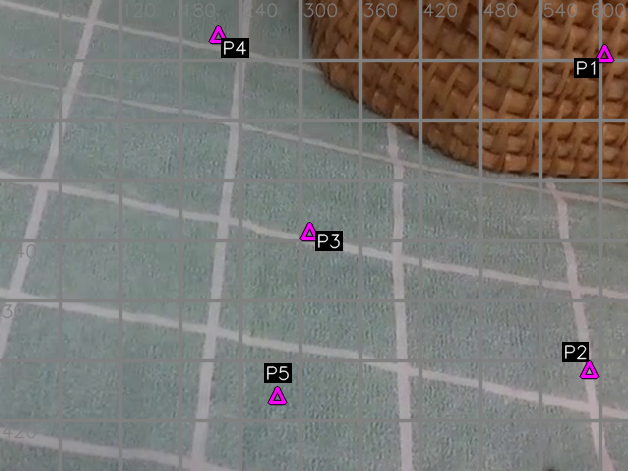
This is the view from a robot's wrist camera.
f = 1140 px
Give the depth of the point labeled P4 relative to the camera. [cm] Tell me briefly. Depth: 35.8 centimeters.
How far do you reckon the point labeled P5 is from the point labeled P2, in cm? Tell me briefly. About 8.4 centimeters.
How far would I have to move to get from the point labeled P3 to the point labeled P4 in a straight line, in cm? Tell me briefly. approx 8.9 centimeters
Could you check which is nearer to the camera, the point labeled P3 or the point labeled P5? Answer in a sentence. The nearer one is the point labeled P5.
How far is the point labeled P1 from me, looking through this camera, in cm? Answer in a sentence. The point labeled P1 sits about 31.7 centimeters away.
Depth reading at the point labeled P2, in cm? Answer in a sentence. The camera is 29.1 centimeters from the point labeled P2.
